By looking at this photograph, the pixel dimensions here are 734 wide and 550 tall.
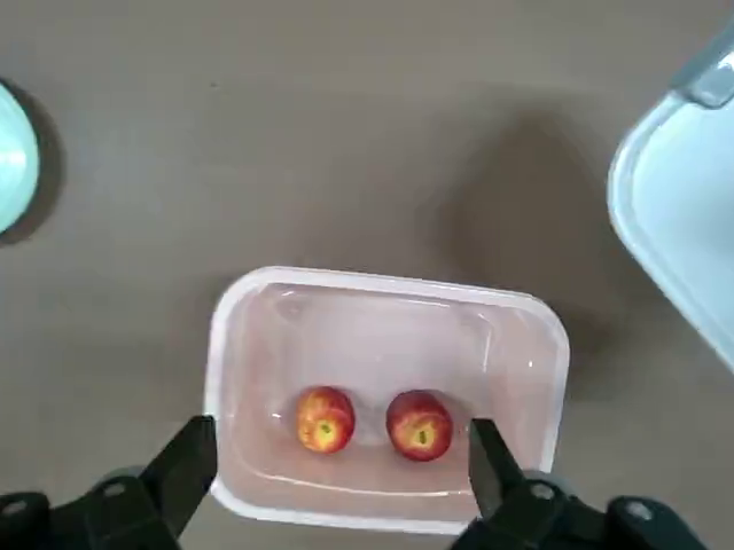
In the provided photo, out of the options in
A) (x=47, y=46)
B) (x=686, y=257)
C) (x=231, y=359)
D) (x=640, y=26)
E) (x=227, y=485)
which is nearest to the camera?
(x=686, y=257)

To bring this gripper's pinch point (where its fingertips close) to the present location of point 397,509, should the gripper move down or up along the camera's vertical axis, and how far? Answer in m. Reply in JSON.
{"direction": "down", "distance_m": 0.176}

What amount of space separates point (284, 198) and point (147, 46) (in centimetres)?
22.9

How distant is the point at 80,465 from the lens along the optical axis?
0.538 m

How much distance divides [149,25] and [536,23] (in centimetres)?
44.4

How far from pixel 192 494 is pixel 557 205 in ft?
1.721

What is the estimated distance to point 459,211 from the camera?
1.752 ft

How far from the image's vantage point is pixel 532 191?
53.7cm

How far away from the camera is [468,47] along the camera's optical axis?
1.696 feet

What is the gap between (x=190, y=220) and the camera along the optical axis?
51.8 centimetres

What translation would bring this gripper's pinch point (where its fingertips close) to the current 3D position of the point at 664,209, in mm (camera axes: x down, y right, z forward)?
(-102, 217, 156)

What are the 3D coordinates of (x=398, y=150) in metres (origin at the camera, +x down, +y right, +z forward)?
(-0.154, 0.035, 0.524)

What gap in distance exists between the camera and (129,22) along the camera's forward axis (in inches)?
19.48

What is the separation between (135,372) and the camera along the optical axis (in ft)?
1.742

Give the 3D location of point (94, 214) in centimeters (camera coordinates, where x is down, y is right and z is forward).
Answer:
(-7.7, -31.8, 51.2)

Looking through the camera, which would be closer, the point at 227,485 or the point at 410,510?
the point at 227,485

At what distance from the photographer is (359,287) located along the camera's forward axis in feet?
1.294

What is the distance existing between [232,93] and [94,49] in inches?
6.23

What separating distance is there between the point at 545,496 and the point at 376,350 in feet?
1.476

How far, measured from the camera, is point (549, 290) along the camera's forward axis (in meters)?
0.549

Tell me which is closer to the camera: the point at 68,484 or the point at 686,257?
the point at 686,257

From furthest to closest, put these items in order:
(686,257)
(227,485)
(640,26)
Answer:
(640,26) > (227,485) > (686,257)

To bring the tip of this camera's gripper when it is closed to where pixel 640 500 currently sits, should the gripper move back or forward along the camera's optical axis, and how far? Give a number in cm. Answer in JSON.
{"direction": "back", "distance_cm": 6.4}

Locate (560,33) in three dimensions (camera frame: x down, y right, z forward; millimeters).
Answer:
(-293, 226, 521)

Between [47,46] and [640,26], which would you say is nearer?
[47,46]

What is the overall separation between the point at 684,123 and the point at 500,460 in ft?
1.006

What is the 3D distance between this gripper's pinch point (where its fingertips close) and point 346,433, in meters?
0.355
